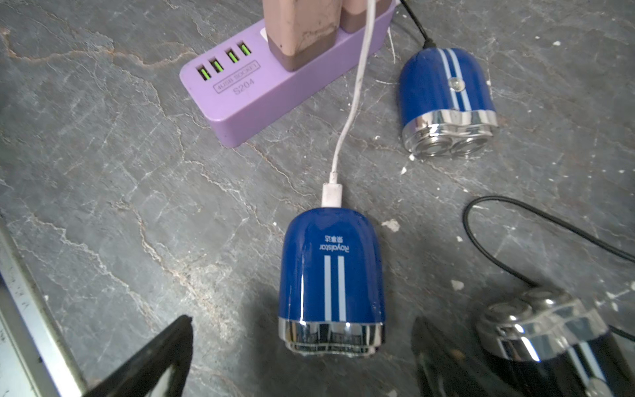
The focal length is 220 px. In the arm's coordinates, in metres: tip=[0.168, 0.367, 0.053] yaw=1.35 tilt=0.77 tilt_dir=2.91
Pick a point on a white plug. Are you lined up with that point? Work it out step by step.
White plug: at (331, 194)
Where the gripper would land if lowered vertically: (307, 324)
Offset right in the image ≈ 0.015 m
Offset up in the image ≈ 0.063 m
Image right, in the arm's axes = (cos(yaw), sin(yaw)) = (cos(1.35), sin(1.35)) = (0.219, 0.976)
Image up, in the arm's axes = (-sin(yaw), cos(yaw)) = (-0.976, 0.219)
Move = offset right × image right + offset up × image up = 0.015 × (0.219, 0.976) + 0.063 × (-0.976, 0.219) = (-0.058, 0.028) m
Target = tip + move = (0.168, 0.367) + (-0.058, 0.028) = (0.110, 0.395) m
Length of the move = √((-0.058)² + 0.028²) = 0.064 m
Lined up (within 0.02 m)? 0.064 ≥ 0.02, so no
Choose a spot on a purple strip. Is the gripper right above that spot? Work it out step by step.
Purple strip: at (248, 99)
Where the gripper would land if lowered vertically: (307, 324)
Offset right in the image ≈ -0.037 m
Offset up in the image ≈ 0.115 m
Image right, in the arm's axes = (cos(yaw), sin(yaw)) = (cos(1.35), sin(1.35)) = (0.219, 0.976)
Image up, in the arm's axes = (-sin(yaw), cos(yaw)) = (-0.976, 0.219)
Move = offset right × image right + offset up × image up = -0.037 × (0.219, 0.976) + 0.115 × (-0.976, 0.219) = (-0.120, -0.011) m
Target = tip + move = (0.168, 0.367) + (-0.120, -0.011) = (0.048, 0.356) m
Length of the move = √((-0.120)² + (-0.011)²) = 0.121 m
Lined up (within 0.02 m)? 0.121 ≥ 0.02, so no
